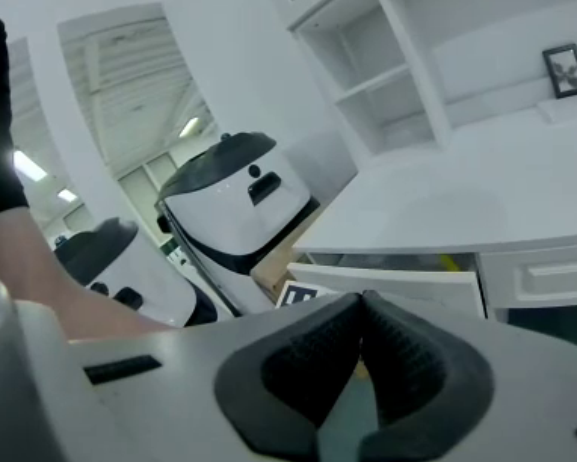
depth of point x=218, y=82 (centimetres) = 135.5
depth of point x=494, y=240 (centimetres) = 22.8
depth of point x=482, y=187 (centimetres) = 30.7
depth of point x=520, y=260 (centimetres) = 21.1
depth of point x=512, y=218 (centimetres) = 22.6
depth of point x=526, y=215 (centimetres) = 21.0
